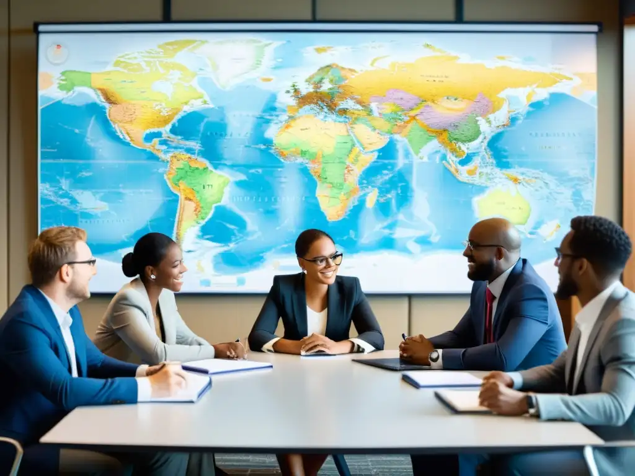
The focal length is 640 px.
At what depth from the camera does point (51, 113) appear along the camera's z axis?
4.42 meters

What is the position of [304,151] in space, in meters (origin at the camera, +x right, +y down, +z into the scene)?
(-0.09, -0.59, 4.43)

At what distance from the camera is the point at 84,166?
4430mm

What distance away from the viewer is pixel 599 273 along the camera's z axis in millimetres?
1993

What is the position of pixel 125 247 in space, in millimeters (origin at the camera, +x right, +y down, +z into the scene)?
(-1318, 66, 4430)

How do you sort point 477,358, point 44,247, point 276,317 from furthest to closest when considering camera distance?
point 276,317 → point 477,358 → point 44,247

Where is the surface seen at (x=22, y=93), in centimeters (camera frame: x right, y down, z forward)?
(-206, -101, 450)

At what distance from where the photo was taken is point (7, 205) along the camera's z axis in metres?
4.51

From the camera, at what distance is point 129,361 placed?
2.99 metres

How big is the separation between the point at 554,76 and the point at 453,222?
47.9 inches

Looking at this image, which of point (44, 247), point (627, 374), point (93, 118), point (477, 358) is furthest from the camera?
point (93, 118)

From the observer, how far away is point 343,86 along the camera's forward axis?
4.42 metres

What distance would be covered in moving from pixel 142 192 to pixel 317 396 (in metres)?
2.73

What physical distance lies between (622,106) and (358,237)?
2.04 meters

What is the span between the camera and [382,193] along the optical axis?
4.44 m

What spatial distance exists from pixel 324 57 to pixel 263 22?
0.48 meters

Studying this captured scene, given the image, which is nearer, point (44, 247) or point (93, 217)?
point (44, 247)

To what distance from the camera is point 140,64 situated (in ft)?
14.5

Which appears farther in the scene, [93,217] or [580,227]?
[93,217]

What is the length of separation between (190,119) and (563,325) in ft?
9.69

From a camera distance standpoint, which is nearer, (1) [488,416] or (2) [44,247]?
(1) [488,416]

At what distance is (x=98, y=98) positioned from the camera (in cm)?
443

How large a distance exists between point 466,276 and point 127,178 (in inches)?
95.5
